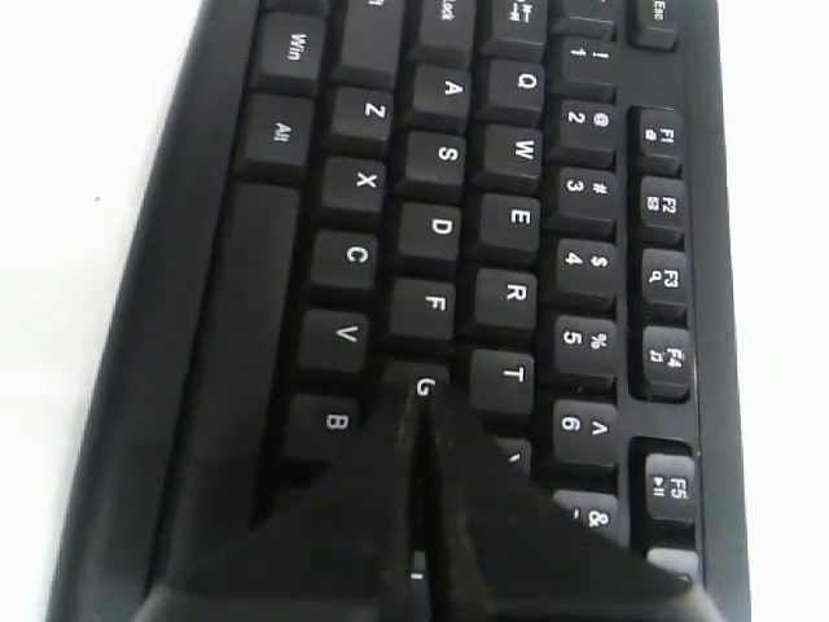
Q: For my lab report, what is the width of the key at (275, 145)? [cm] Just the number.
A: 1.6
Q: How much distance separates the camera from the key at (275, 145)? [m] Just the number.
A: 0.152
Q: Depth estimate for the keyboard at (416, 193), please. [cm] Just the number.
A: 15.3
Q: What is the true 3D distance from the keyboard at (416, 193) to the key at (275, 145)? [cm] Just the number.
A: 3.5
